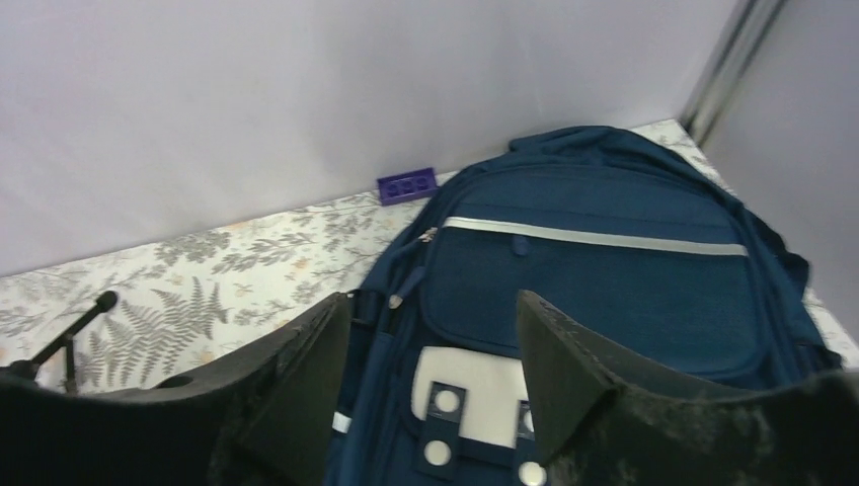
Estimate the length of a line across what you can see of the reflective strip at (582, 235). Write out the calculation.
Physical size ≈ 23.4 cm
Edge pixels: (445, 222), (746, 252)
Size in the image = √((746 - 445)² + (252 - 222)²) = 302 px
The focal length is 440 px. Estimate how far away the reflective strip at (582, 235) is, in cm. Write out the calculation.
Distance = focal length · physical size / size in the image = 440 · 23.4 / 302 = 34.1 cm
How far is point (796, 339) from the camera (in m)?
0.305
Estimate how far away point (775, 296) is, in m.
0.323
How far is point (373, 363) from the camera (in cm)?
31.4
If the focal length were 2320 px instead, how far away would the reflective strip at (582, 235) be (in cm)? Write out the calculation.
Distance = focal length · physical size / size in the image = 2320 · 23.4 / 302 = 179.8 cm
